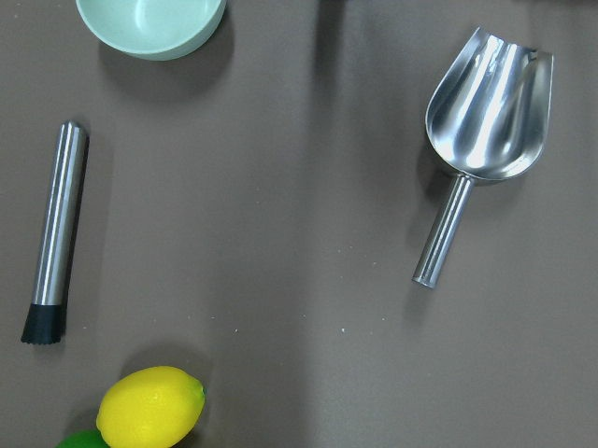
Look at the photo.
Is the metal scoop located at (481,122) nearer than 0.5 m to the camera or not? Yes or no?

Yes.

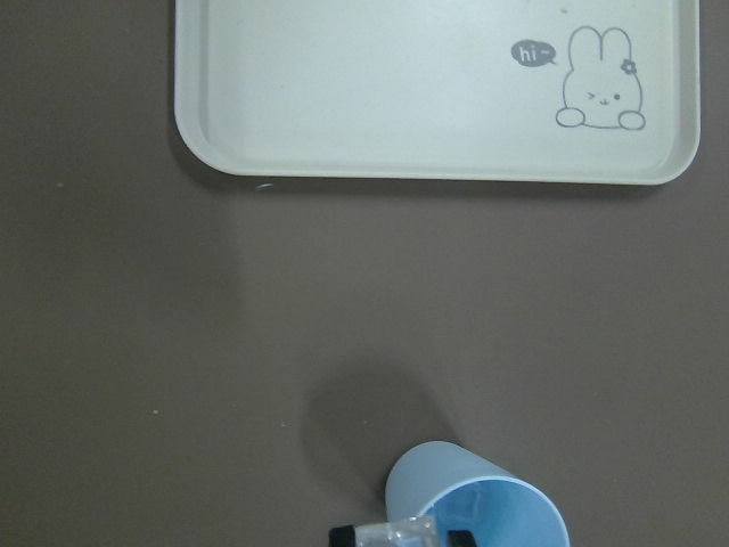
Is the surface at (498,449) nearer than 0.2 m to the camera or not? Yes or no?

No.

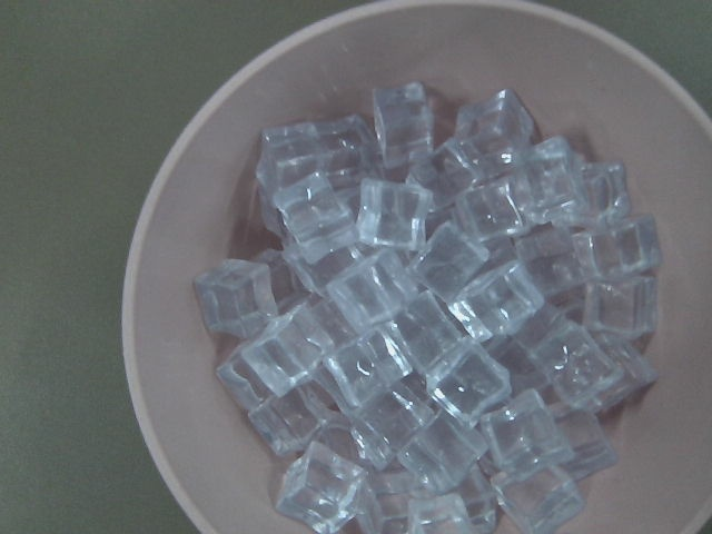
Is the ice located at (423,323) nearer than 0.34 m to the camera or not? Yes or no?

Yes.

